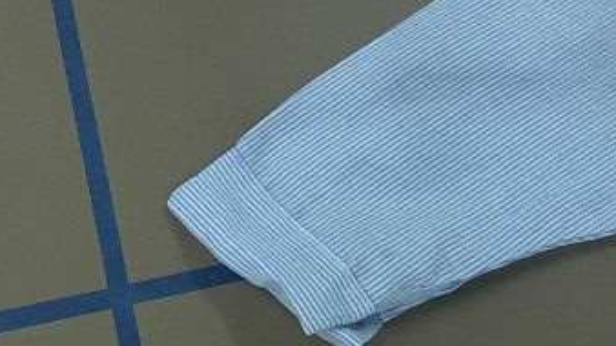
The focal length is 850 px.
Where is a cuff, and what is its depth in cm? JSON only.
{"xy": [223, 206], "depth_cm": 40.5}
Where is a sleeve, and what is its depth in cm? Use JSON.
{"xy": [609, 82], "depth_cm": 43.8}
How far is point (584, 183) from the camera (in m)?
0.422
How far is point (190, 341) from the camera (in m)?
0.395
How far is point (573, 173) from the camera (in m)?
0.424
